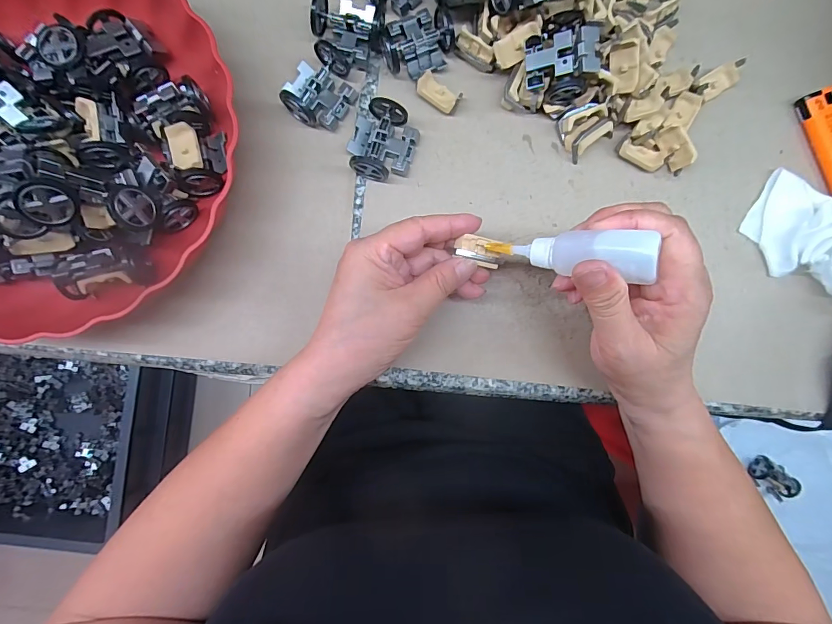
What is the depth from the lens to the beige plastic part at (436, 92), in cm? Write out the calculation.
Edge pixels: (418, 79), (456, 107)
Real size parallel to the image plane: about 3.4 cm
Size in the image = sqrt((456 - 418)^2 + (107 - 79)^2) = 47 px
Focal length: about 400 px
Depth = focal length * real size / size in the image = 400 * 3.4 / 47 = 28.9 cm
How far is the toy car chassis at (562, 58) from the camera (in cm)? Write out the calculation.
Edge pixels: (563, 12), (563, 106)
Real size parallel to the image plane: about 6.3 cm
Size in the image = 106 - 12 = 94 px
Depth = focal length * real size / size in the image = 400 * 6.3 / 94 = 26.8 cm
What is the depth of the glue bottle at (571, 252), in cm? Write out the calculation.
Edge pixels: (484, 248), (660, 248)
Real size parallel to the image plane: about 9.5 cm
Size in the image = 660 - 484 = 176 px
Depth = focal length * real size / size in the image = 400 * 9.5 / 176 = 21.6 cm
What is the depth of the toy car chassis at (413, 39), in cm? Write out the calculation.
Edge pixels: (380, 41), (454, 41)
Real size parallel to the image plane: about 5.3 cm
Size in the image = 454 - 380 = 74 px
Depth = focal length * real size / size in the image = 400 * 5.3 / 74 = 28.6 cm
